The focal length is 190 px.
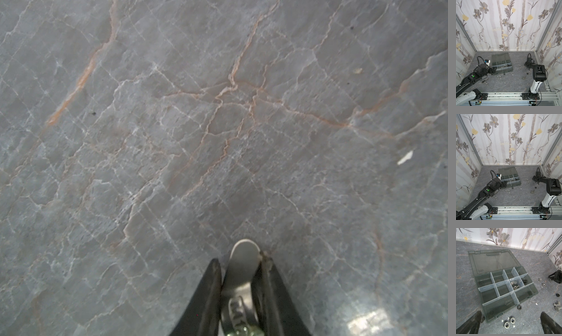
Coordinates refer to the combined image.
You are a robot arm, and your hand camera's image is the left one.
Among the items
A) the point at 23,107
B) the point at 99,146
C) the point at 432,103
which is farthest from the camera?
the point at 23,107

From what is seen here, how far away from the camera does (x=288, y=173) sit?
0.097m

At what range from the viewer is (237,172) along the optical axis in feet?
0.343

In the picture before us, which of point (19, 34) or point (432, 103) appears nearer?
point (432, 103)

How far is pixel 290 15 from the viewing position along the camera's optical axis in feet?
0.334

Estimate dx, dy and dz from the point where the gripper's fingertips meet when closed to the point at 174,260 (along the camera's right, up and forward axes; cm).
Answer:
(-3.5, -0.2, 1.6)

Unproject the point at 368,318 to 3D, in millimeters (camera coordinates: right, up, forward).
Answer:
(67, -65, 84)

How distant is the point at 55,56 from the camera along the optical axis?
0.148 metres

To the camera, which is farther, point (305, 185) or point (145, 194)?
point (145, 194)

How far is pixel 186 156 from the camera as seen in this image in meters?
0.114

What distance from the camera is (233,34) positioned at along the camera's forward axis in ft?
0.362

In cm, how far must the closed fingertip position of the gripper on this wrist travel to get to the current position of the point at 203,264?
2.2

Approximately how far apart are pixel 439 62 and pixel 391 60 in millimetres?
21

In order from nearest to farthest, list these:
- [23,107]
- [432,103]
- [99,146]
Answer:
[432,103] → [99,146] → [23,107]

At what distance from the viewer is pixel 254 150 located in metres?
0.103

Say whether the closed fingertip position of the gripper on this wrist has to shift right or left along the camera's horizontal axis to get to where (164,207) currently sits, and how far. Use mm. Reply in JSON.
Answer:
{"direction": "left", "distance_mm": 42}

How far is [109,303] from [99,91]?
0.125m

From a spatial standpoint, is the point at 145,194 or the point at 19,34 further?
the point at 19,34

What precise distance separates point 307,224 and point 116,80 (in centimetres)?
14.5

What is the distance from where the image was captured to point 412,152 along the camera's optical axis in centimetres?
8.2

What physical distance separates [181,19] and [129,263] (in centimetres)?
14.4

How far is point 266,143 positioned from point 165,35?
94 millimetres

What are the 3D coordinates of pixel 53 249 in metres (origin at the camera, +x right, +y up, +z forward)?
(-0.110, -0.049, 0.136)

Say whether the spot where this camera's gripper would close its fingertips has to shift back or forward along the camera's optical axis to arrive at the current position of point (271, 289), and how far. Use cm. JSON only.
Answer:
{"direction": "back", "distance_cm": 2.3}

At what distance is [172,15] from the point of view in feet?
0.403

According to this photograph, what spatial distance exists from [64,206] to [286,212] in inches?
5.61

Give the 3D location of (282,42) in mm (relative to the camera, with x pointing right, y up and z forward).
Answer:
(33, 66, 102)
